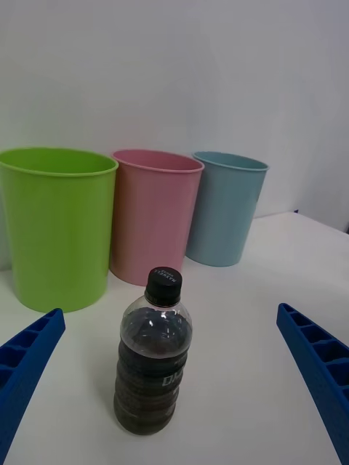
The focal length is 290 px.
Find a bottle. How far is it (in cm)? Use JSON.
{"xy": [155, 338], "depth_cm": 24.3}
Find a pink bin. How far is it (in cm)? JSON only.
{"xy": [153, 204], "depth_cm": 45.5}
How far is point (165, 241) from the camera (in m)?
0.492
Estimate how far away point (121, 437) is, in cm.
28.6
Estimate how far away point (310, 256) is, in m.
0.741
